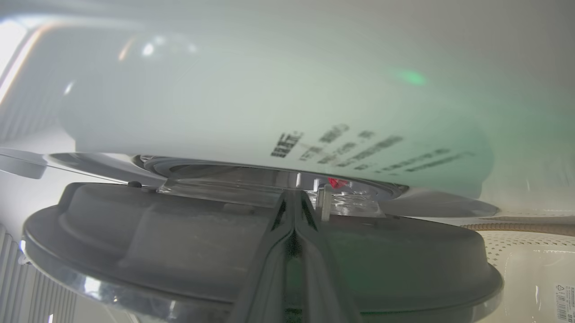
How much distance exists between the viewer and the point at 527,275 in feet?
1.13

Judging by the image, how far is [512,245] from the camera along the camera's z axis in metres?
0.34

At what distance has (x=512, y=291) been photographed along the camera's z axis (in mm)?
344

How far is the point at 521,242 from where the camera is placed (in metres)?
0.34
